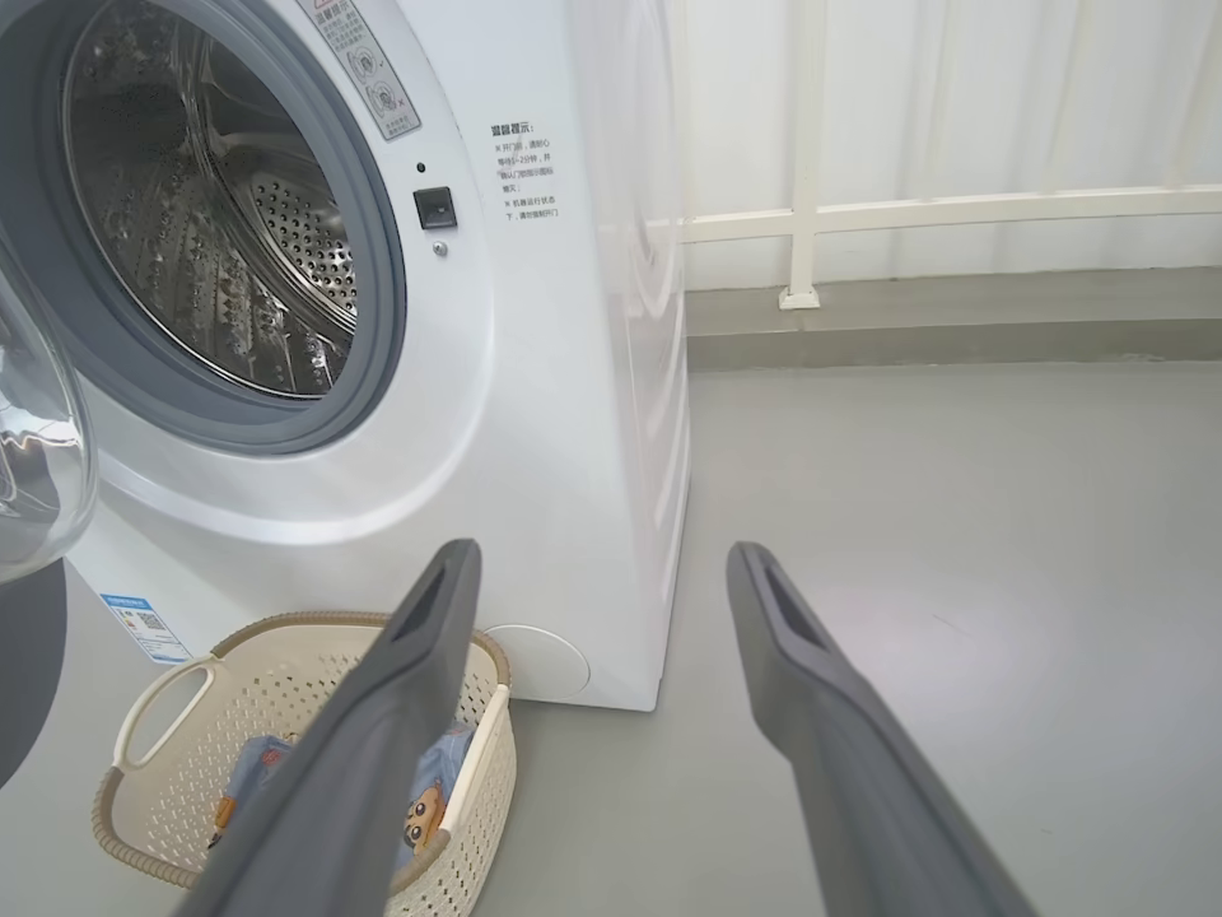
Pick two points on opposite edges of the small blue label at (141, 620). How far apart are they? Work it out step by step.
Real span ≈ 10.5 cm
Edges: (119, 594), (177, 664)
Span in pixels = √((177 - 119)² + (664 - 594)²) = 91 px
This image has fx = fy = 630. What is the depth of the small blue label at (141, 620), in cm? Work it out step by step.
Depth = focal length · real span / span in pixels = 630 · 10.5 / 91 = 72.7 cm
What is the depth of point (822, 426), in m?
0.98
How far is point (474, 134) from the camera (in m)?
0.32
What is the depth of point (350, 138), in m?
0.35
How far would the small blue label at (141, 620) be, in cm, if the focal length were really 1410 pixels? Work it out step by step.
Depth = focal length · real span / span in pixels = 1410 · 10.5 / 91 = 162.7 cm
